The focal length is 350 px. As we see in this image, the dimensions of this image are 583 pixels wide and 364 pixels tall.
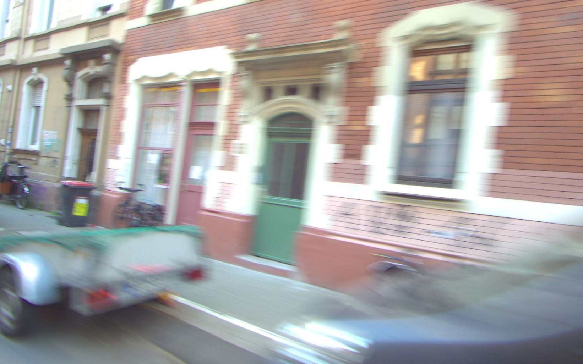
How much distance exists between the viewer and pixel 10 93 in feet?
40.1

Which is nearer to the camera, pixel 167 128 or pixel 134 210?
pixel 134 210

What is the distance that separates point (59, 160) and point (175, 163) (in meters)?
4.97

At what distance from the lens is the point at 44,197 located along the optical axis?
1041 cm

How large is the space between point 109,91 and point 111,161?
1.76 metres

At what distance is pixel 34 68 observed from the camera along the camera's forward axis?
464 inches

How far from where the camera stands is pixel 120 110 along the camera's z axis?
9.06 meters

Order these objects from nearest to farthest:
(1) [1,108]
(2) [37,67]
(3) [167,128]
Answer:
1. (3) [167,128]
2. (2) [37,67]
3. (1) [1,108]

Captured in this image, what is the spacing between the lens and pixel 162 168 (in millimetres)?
8398

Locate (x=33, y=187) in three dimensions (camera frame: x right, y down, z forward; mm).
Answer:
(-8092, 174, 10831)

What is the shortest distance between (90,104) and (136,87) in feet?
6.44

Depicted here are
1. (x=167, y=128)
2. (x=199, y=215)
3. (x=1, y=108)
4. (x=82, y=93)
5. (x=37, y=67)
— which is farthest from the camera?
(x=1, y=108)

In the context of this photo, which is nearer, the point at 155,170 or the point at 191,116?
the point at 191,116

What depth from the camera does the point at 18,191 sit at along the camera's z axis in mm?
10440

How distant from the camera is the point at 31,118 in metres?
12.1

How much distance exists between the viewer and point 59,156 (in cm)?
1037

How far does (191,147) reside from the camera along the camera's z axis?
8.07m

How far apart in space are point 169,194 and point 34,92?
796 centimetres

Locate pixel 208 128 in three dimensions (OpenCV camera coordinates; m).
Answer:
(-1.94, -1.12, 7.77)

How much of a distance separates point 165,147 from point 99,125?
2614 millimetres

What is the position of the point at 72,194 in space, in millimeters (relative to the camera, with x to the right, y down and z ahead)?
(-5305, 306, 8312)

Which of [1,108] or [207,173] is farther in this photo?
[1,108]

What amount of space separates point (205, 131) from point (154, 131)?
2067 mm
